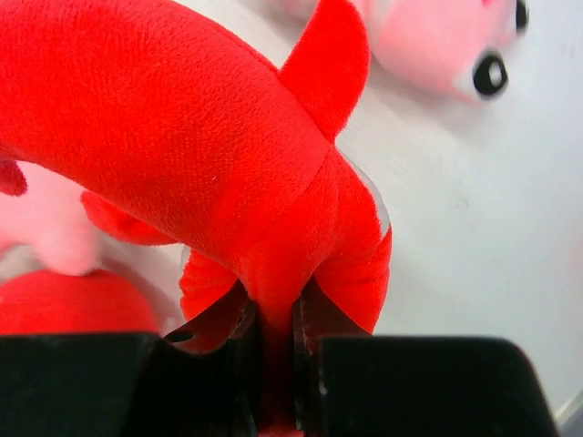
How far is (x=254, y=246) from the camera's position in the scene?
3.83 inches

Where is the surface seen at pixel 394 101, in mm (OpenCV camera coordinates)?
(80, -94, 282)

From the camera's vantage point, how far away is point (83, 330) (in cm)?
21.2

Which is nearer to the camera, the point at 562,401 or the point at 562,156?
the point at 562,156

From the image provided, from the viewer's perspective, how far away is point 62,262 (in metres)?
0.224

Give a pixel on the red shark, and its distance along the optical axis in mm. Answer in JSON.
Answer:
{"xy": [210, 156], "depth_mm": 92}

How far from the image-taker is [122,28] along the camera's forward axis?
0.086 metres

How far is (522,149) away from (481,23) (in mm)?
128

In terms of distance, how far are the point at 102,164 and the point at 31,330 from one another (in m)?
0.162

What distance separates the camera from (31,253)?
0.941 ft

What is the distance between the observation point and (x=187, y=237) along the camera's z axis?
0.101 meters

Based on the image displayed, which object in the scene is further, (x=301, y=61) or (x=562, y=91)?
(x=562, y=91)

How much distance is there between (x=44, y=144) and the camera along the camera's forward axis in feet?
0.287

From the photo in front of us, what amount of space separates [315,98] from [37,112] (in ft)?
0.230

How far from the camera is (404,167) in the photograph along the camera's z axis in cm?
28.8

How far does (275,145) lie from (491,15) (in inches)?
7.39

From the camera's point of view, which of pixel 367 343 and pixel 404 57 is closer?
pixel 367 343

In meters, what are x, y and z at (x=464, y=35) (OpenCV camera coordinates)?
(0.098, -0.107, 0.205)
